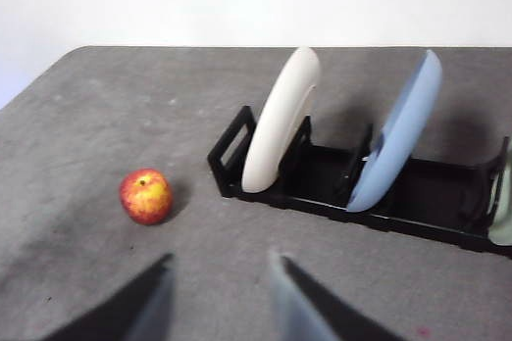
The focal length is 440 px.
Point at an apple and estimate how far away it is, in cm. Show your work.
Position in the image: (145, 192)
Edges: (133, 171), (159, 222)
Apparent span = sqrt((159 - 133)^2 + (222 - 171)^2) = 57 px
Actual span: about 8.0 cm
Depth = focal length * actual span / apparent span = 440 * 8.0 / 57 = 61.8 cm
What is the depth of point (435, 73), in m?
0.42
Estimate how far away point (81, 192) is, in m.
0.72
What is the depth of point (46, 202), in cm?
72.3
